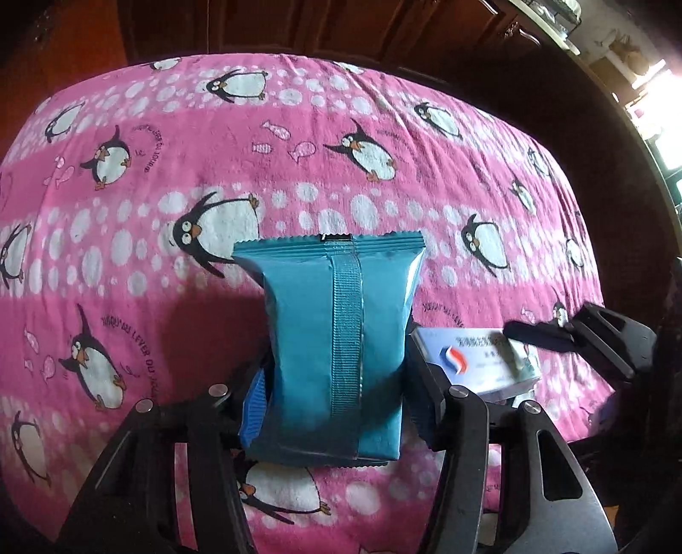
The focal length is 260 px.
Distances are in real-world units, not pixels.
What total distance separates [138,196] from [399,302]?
0.16 meters

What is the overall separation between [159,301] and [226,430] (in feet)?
0.28

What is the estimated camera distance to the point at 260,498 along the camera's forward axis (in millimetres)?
101

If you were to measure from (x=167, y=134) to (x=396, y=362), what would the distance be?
0.660 ft

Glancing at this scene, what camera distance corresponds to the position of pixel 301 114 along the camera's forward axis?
0.17m

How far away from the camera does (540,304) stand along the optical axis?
0.631 ft

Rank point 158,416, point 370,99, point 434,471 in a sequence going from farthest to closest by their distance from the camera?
point 370,99
point 434,471
point 158,416

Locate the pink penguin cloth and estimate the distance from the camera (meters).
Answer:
[213,140], 0.145 meters

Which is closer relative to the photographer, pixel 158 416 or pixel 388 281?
pixel 158 416

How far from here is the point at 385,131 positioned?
18.7 cm

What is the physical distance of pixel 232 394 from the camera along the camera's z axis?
0.08 metres

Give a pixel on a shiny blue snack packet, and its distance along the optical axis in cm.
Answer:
[336,353], 9.6 cm

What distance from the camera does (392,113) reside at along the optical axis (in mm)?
195

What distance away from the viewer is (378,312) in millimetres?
100

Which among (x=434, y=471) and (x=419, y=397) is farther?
(x=434, y=471)

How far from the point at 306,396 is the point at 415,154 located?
190 mm

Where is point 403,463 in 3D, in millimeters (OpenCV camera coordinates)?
(39, 110, 125)

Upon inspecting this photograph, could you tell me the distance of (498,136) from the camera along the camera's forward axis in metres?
0.25

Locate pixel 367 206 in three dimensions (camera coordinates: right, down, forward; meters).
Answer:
(0.019, -0.046, 0.163)

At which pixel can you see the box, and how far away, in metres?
(468,358), 0.137 metres
